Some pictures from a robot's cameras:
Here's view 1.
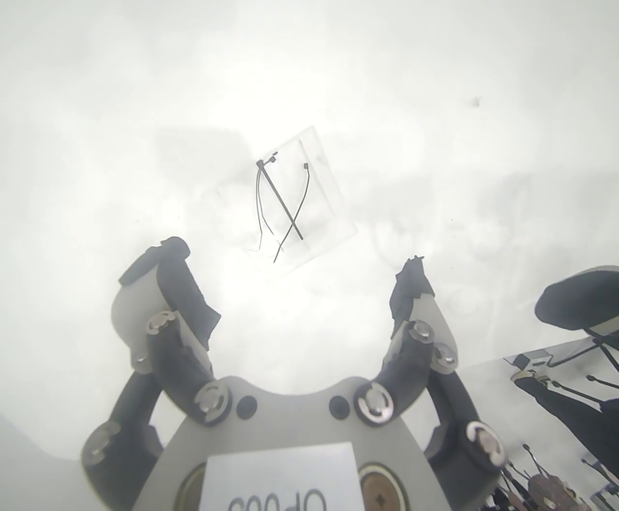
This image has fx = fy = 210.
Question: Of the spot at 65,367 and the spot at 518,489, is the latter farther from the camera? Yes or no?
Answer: Yes

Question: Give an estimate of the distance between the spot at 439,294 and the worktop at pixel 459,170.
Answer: Roughly 17cm

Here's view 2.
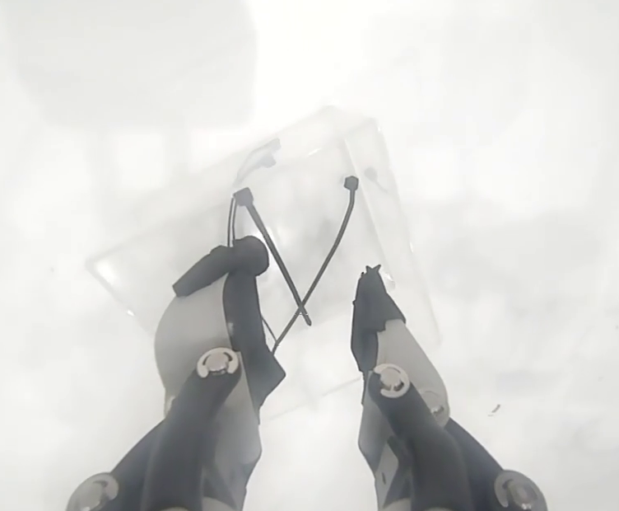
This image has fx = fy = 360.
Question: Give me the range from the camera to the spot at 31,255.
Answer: Roughly 15cm

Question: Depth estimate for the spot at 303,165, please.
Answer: Roughly 15cm

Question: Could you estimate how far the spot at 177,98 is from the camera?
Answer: Roughly 13cm

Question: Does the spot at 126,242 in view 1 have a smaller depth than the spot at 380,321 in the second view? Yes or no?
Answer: No

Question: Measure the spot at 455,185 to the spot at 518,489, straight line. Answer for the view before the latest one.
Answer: Roughly 407cm

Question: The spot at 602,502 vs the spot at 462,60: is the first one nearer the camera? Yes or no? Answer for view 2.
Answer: No

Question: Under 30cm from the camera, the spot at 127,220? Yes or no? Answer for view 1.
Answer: Yes

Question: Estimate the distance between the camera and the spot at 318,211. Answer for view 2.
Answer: Roughly 16cm

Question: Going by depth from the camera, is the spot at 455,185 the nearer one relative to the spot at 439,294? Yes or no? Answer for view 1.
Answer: Yes

